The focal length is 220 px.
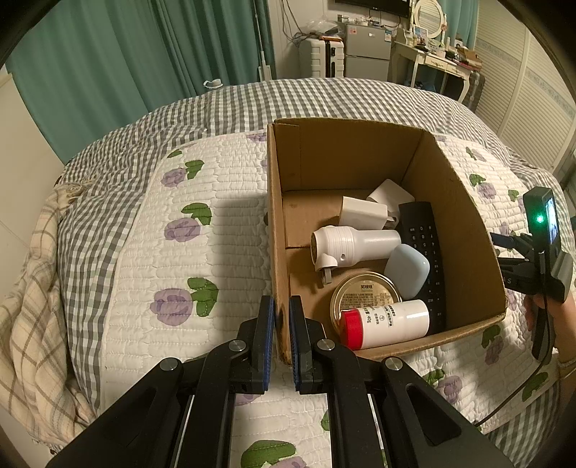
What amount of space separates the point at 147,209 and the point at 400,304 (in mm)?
321

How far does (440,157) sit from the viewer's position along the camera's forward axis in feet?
0.567

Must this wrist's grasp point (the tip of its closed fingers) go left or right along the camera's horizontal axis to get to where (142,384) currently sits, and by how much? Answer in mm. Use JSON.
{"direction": "left", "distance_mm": 46}

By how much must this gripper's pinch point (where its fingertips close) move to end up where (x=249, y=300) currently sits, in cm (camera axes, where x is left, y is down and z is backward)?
(2.9, 1.9, -7.3)

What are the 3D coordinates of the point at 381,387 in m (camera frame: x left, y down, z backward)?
(-0.036, 0.051, -0.061)

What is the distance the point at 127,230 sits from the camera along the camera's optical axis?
248 millimetres

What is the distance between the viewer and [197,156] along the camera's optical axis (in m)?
0.320

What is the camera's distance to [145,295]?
0.631 feet

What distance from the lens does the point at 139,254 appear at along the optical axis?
8.81 inches

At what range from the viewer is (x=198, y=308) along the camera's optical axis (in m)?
0.192

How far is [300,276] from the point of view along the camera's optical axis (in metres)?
0.224

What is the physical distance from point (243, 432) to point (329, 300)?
0.487ft

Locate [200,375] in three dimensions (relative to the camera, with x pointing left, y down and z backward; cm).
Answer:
(2.6, 4.4, -6.0)

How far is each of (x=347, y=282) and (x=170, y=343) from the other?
173mm

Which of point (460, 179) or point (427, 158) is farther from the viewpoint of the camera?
point (427, 158)

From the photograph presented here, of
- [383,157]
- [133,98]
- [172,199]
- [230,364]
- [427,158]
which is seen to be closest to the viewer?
[230,364]

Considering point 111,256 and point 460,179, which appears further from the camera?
point 111,256

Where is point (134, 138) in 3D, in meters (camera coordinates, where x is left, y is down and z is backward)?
(0.374, -0.273, -0.432)

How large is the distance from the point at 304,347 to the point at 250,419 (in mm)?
126

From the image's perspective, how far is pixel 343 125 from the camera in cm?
19.7

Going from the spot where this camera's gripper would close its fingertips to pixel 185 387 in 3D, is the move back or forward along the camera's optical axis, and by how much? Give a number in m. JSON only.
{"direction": "back", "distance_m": 0.070}

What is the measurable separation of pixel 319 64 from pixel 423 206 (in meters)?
1.636

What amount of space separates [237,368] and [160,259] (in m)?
0.194

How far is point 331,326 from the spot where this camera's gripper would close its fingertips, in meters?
0.086

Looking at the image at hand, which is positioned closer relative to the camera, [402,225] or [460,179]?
[460,179]

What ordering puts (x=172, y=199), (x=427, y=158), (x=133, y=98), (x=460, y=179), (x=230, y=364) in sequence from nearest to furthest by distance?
(x=230, y=364)
(x=460, y=179)
(x=427, y=158)
(x=172, y=199)
(x=133, y=98)

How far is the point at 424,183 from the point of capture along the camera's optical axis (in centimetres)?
21.1
